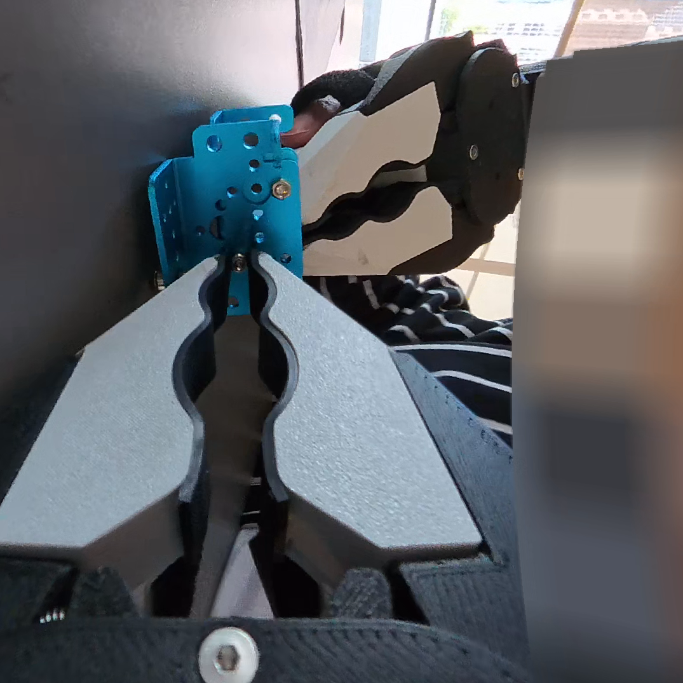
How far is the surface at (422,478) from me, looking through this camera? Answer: approximately 7.7 centimeters
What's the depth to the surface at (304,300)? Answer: approximately 11.1 centimeters
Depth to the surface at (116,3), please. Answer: approximately 9.5 centimeters
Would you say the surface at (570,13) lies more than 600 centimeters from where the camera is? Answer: nope
